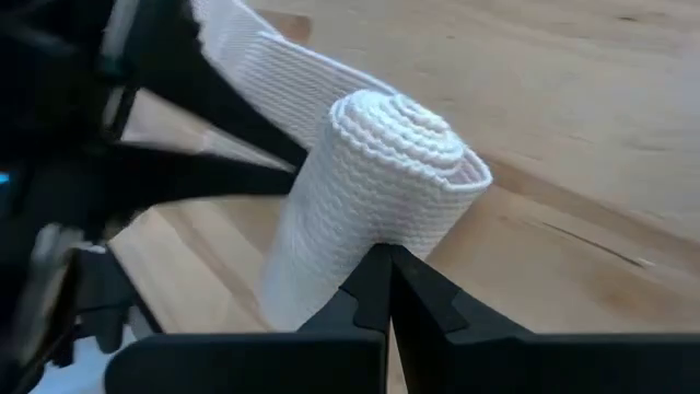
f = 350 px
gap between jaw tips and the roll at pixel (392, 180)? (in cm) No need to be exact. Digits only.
3
